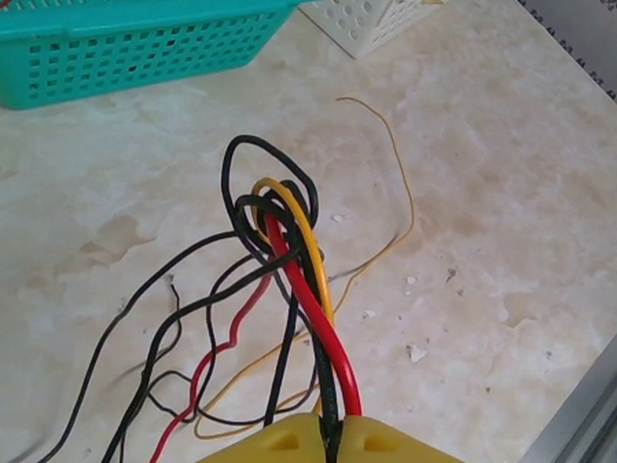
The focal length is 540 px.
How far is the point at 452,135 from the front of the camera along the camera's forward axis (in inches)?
19.91

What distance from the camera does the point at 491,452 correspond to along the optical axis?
357 millimetres

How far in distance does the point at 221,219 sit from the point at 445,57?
0.33 metres

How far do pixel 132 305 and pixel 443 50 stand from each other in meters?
0.42

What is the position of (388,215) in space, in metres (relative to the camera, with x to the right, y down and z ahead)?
(0.064, -0.013, 0.430)

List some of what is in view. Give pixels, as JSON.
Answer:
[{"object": "cables", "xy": [287, 257]}]

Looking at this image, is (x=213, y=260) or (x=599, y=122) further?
(x=599, y=122)

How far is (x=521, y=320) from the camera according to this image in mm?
423

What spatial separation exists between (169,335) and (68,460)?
0.08m

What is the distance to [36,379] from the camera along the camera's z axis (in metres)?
0.29

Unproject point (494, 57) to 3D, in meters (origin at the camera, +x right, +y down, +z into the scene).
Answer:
(0.205, -0.193, 0.596)

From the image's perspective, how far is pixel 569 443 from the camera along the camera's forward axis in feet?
1.26

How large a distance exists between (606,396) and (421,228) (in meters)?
0.20

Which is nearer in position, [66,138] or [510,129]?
[66,138]

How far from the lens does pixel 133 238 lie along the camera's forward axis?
0.35 metres

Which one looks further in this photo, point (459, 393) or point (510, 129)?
point (510, 129)

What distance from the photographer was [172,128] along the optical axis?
0.40 m

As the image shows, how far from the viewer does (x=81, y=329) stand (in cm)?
31.1
